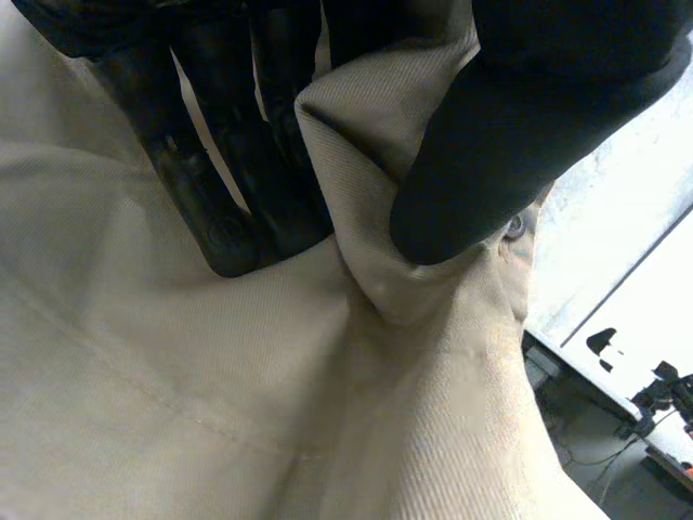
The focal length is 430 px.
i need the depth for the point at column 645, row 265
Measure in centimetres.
Around 219 cm
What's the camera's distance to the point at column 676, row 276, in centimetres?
Around 210 cm
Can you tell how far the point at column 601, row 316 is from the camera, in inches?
Around 91 in
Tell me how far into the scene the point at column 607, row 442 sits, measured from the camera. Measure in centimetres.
Around 131 cm
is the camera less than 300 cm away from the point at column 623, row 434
Yes
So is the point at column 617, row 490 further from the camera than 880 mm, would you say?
Yes
